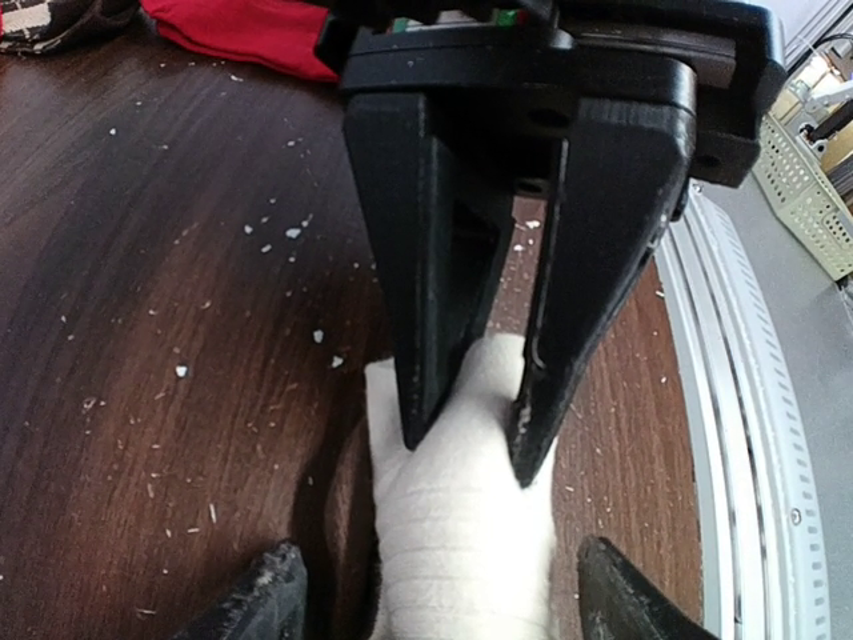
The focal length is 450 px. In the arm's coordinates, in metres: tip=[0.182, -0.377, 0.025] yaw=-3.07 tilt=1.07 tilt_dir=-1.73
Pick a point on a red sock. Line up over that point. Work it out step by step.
Red sock: pixel (268, 32)
Going straight down, the gripper lands at: (443, 562)
Gap right in the picture ~ -0.100 m
Gap up in the picture ~ 0.228 m
Picture right, in the arm's axes = (cos(yaw), sin(yaw)) = (cos(-3.07), sin(-3.07)) = (-0.997, -0.072)
Picture up, in the arm's axes = (-sin(yaw), cos(yaw)) = (0.072, -0.997)
Move = gap right * picture right + gap up * picture up = -0.100 * (-0.997, -0.072) + 0.228 * (0.072, -0.997) = (0.116, -0.220) m
New position = tip + move = (0.182, -0.377) + (0.116, -0.220) = (0.298, -0.597) m
Distance to move = sqrt(0.116**2 + (-0.220)**2) = 0.249 m
Lined up to begin with (within 0.02 m)? 0.249 >= 0.02, so no
